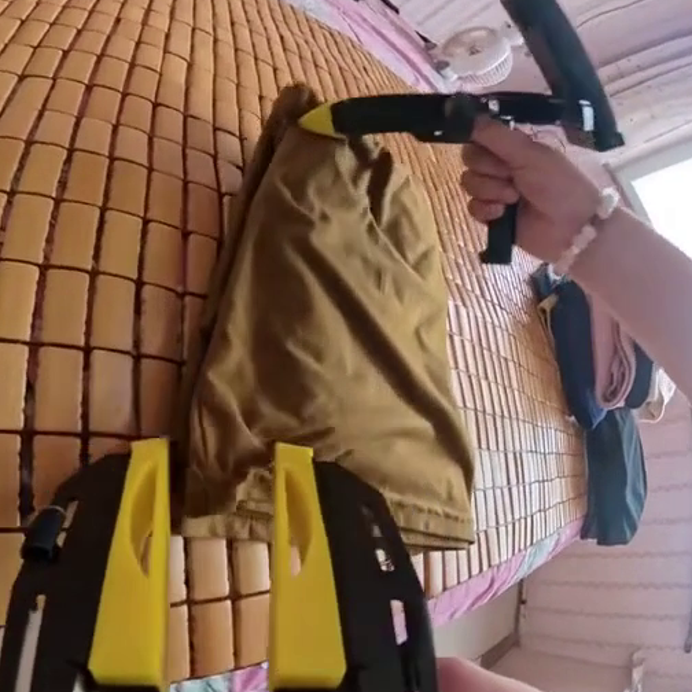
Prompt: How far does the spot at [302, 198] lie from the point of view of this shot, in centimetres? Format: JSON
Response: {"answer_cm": 24.8}

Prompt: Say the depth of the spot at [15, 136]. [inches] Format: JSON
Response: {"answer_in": 6.6}

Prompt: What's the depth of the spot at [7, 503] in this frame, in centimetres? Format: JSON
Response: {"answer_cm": 11.2}

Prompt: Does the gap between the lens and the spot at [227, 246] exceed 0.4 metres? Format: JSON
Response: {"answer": false}

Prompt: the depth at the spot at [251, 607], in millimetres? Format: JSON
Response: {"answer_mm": 181}

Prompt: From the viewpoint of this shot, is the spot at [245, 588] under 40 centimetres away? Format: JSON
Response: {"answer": true}

